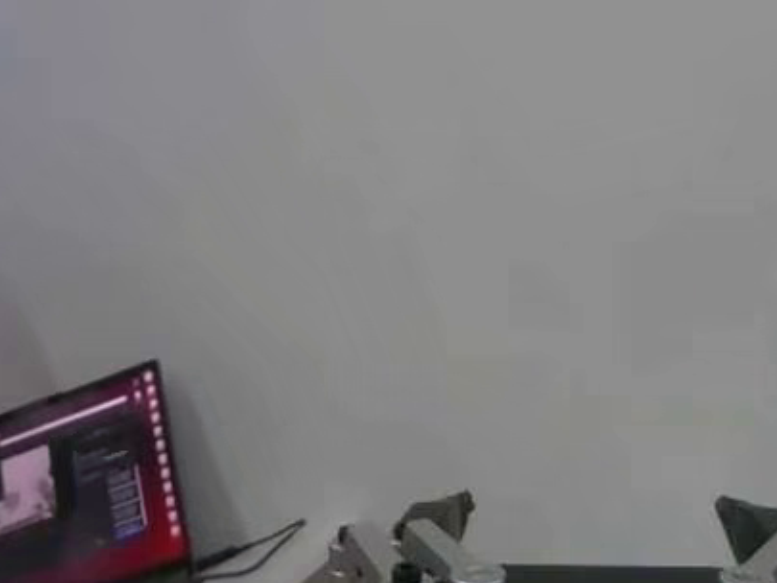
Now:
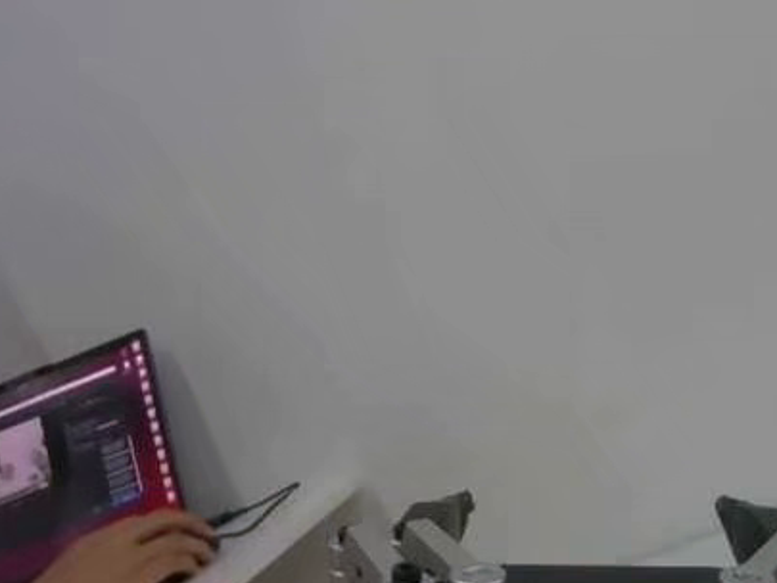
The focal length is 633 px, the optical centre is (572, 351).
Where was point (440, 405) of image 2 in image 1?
[450, 444]
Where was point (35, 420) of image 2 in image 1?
[42, 449]
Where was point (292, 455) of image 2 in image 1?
[299, 490]
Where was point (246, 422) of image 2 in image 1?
[254, 456]
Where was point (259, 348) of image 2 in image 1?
[271, 381]
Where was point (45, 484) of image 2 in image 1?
[48, 514]
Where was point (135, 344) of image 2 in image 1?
[147, 374]
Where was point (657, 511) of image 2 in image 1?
[668, 558]
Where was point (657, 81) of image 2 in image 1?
[676, 127]
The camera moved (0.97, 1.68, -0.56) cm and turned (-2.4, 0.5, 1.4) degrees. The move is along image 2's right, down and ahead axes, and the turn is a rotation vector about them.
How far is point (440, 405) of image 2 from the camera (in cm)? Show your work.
Same point in image 1: (450, 444)
Lens distortion: small
With the camera's turn undone = (450, 444) rotated by (2.4, -0.5, -1.4) degrees = (447, 420)
Disparity in y = 420 - 405 = 15 px
Pixels from centre = 420 - 351 = 69 px
Depth = (focal length × move down - pixels from centre × move ahead) / disparity = (633 × 1.68 - 69 × (-0.56)) / 15 = (1063.44 - (-38.64)) / 15 = 1102.08 / 15 = 73.5 cm
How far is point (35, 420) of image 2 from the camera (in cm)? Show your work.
Same point in image 1: (42, 449)
Lens distortion: too large to triangulate
Depth ≈ 73.8 cm
